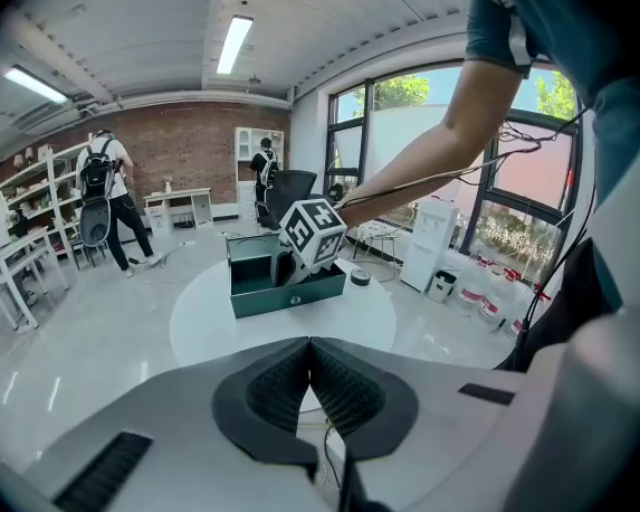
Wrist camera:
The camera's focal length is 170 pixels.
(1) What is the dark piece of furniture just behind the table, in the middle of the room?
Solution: A black office chair
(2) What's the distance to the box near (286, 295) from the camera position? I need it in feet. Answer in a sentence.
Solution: The depth of the box near (286, 295) is 1.1 feet.
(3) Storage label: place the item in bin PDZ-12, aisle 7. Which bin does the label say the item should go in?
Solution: PDZ-12
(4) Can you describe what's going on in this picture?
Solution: Seen from above a gripper's dark jaws, a person reaches toward a patterned black-and-white cube at a green box on a round white table, while others stand in a bright room with a brick wall and large windows.
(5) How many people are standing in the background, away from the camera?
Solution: There are two people standing in the background.
